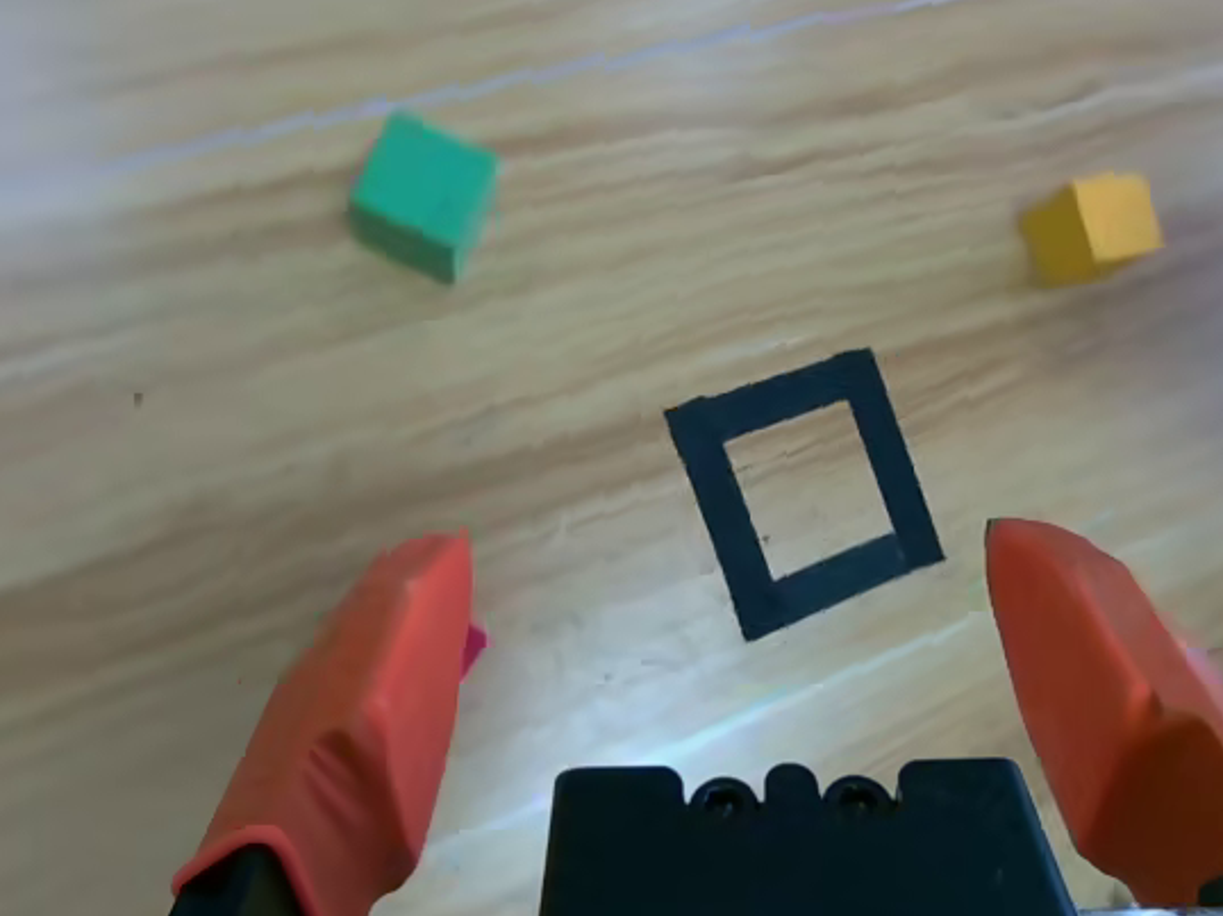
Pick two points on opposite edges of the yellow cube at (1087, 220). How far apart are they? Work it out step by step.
Actual size ~ 4.2 cm
Edges: (1069, 182), (1110, 268)
Apparent size = sqrt((1110 - 1069)**2 + (268 - 182)**2) = 95 px
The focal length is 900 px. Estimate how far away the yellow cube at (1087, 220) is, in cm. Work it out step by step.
Distance = focal length * actual size / apparent size = 900 * 4.2 / 95 = 39.8 cm
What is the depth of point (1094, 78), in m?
0.453
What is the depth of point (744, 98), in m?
0.401
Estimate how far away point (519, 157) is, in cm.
37.2
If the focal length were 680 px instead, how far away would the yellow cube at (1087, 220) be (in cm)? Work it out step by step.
Distance = focal length * actual size / apparent size = 680 * 4.2 / 95 = 30.1 cm
